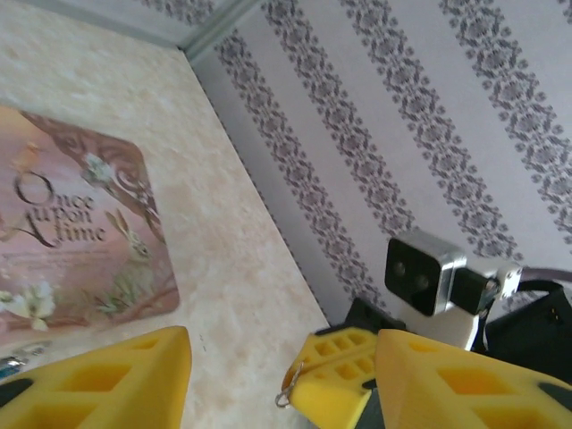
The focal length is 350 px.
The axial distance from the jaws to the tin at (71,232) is 6.4 inches.
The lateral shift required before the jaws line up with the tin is 6.3 inches to the left.
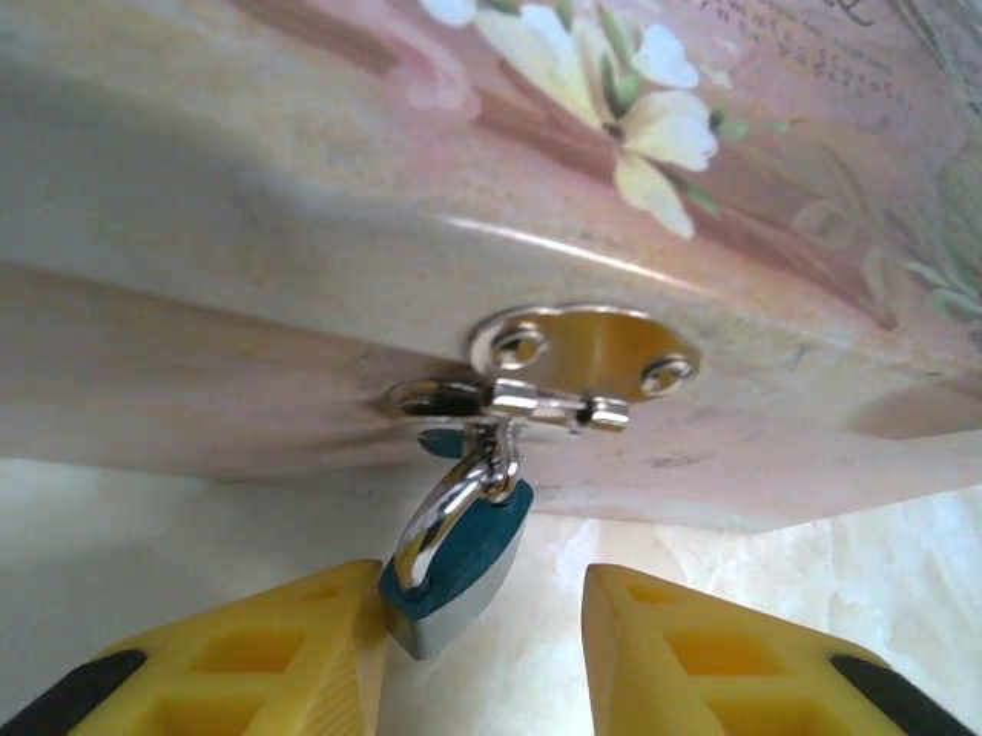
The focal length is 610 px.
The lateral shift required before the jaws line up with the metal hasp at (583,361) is 0.4 inches to the right.
